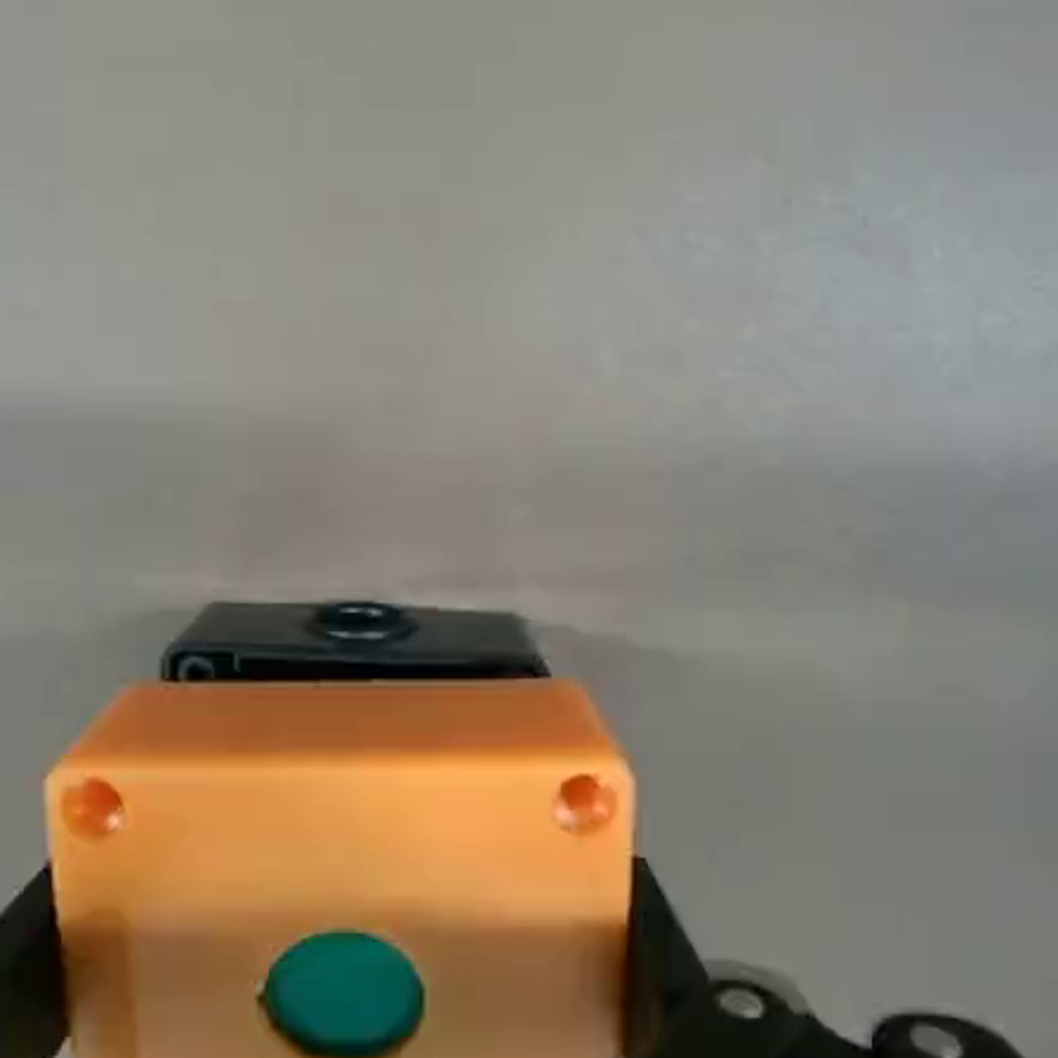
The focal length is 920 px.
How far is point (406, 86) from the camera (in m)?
0.17
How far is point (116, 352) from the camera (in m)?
0.18
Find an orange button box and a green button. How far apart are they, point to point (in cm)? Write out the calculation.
Orange button box: at (342, 825), depth ≈ 11.6 cm
Green button: at (342, 997), depth ≈ 12.0 cm
Offset across the image ≈ 2.4 cm
Depth offset = 12.0 - 11.6 = 0.4 cm
Straight-line distance = √(offset across the image² + depth offset²) = √(2.4² + 0.4²) = 2.4 cm
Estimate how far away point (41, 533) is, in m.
0.19
